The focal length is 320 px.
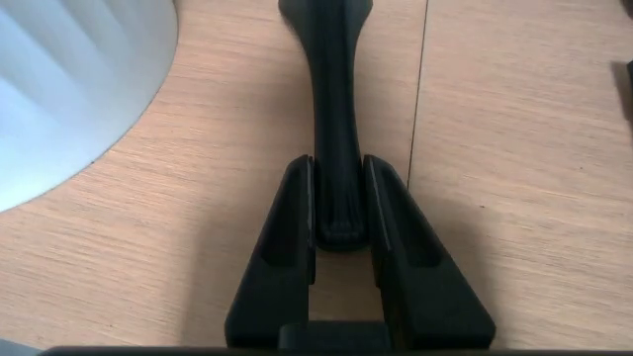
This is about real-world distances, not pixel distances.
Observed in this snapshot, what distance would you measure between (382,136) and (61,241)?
0.131 m

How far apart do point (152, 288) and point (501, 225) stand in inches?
4.99

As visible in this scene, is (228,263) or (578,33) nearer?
(228,263)

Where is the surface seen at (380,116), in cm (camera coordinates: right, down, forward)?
(2.9, -2.7, 14.3)

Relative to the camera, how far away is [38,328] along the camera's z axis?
4.13 inches

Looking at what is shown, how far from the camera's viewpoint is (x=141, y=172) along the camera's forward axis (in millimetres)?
131

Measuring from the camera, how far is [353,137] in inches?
4.97

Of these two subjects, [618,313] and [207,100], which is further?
[207,100]

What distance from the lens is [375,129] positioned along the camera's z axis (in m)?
0.139

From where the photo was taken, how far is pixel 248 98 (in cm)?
14.8

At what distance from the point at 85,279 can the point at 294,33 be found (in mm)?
141

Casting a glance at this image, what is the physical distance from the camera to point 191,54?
159 mm

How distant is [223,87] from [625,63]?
0.636 feet

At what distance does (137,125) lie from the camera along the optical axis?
5.56 inches

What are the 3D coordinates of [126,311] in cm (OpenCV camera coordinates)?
(-6.3, 4.4, 10.7)

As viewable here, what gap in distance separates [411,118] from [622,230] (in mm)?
87

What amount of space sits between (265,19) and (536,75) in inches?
5.45

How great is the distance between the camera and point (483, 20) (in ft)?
0.564

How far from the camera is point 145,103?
14.6cm

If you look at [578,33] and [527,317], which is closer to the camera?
[527,317]

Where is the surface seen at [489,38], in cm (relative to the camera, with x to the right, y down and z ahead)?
(9.0, -7.2, 16.5)
